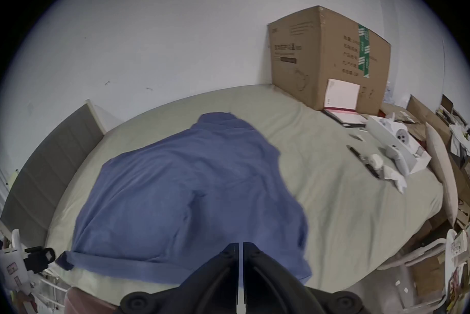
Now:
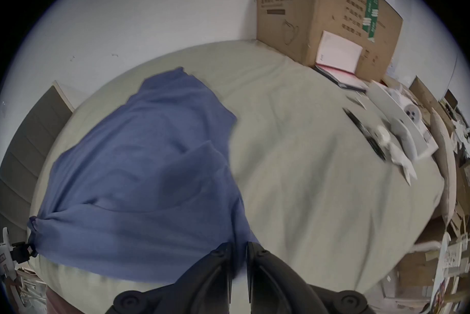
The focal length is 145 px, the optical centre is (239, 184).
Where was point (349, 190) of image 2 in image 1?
[353, 200]
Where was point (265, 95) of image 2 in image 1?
[293, 141]
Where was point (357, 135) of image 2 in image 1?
[358, 164]
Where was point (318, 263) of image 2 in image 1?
[340, 242]
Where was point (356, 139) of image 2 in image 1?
[356, 167]
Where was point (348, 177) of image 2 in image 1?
[352, 192]
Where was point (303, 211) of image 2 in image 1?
[326, 213]
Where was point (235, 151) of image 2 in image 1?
[281, 180]
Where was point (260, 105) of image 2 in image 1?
[291, 149]
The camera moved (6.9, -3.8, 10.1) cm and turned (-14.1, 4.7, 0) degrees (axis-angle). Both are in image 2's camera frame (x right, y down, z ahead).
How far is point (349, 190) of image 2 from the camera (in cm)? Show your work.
Same point in image 1: (353, 200)
Lens distortion: too large to triangulate
Estimated depth ≈ 15.8 cm
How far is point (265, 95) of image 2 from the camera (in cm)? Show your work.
Same point in image 1: (293, 141)
Lens distortion: too large to triangulate
Estimated depth ≈ 25.0 cm
